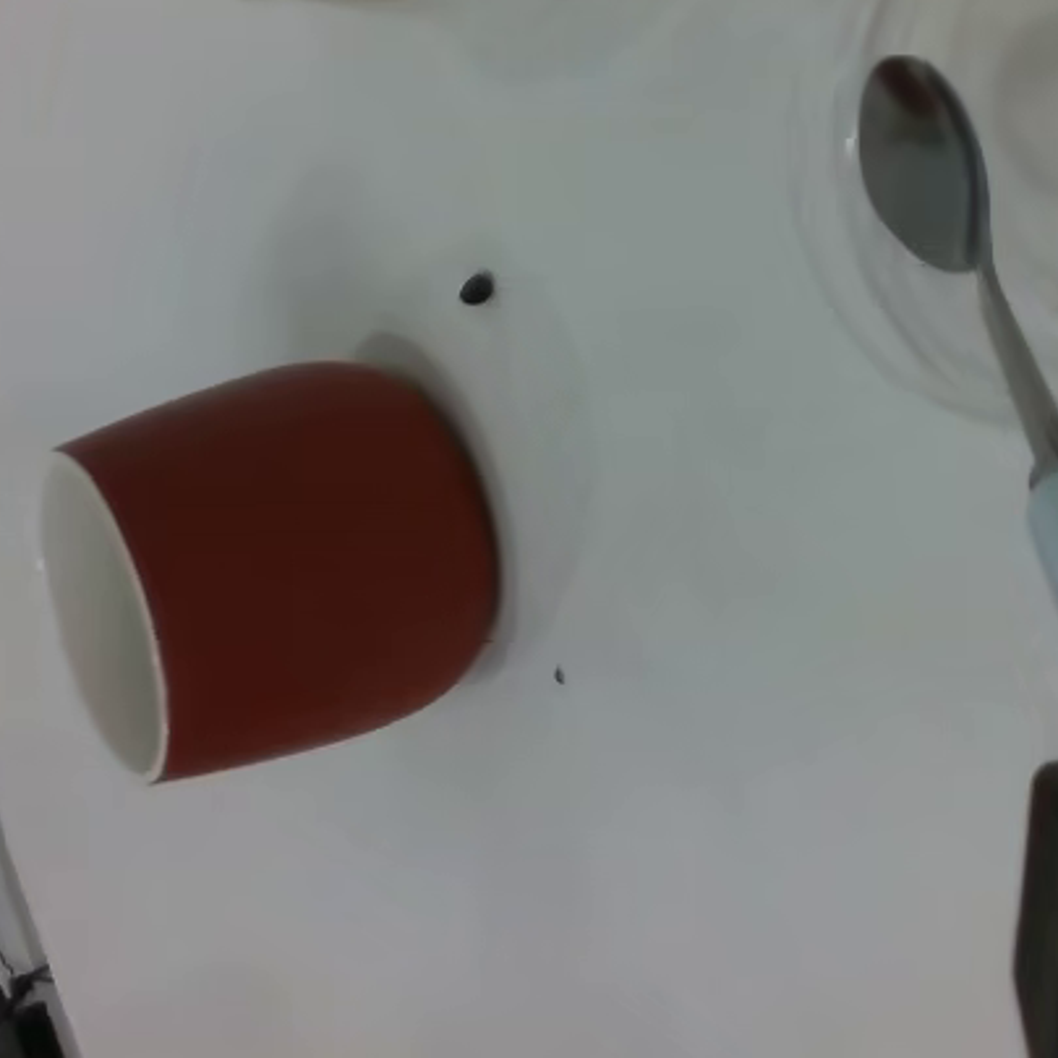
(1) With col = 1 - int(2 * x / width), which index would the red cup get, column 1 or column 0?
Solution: column 1
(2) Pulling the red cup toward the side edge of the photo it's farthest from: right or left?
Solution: right
